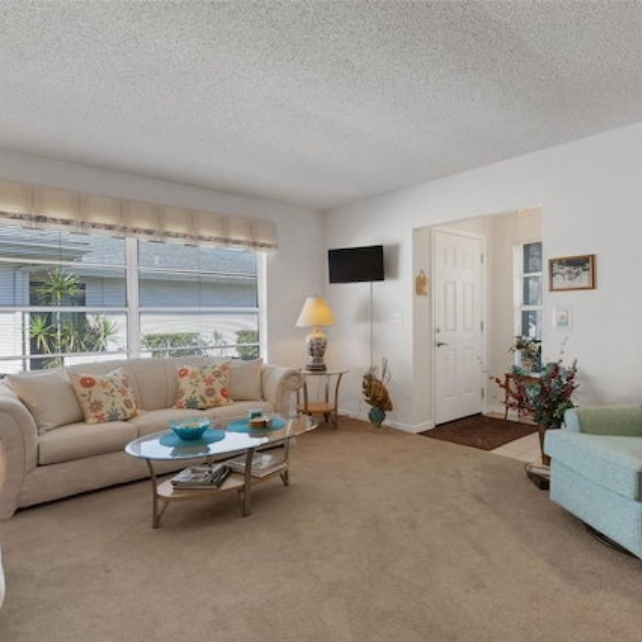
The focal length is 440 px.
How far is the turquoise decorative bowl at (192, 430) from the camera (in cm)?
279.1
